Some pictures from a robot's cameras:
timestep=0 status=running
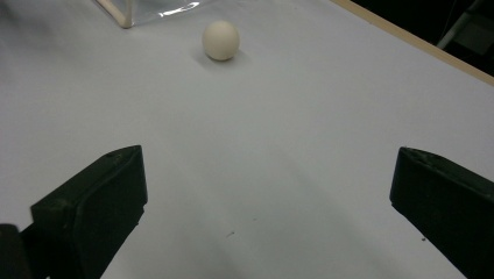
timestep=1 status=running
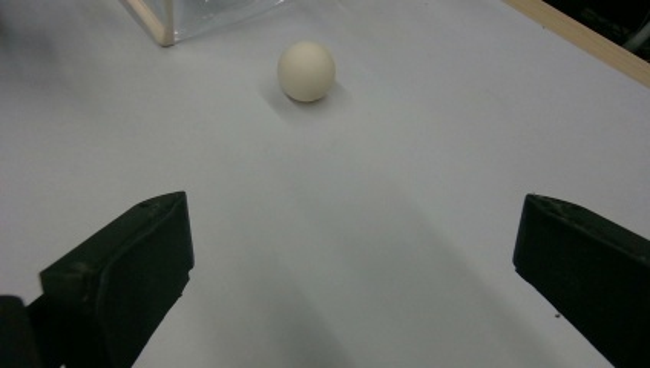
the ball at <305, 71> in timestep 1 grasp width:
0.04 meters
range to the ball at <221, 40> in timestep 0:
0.25 meters
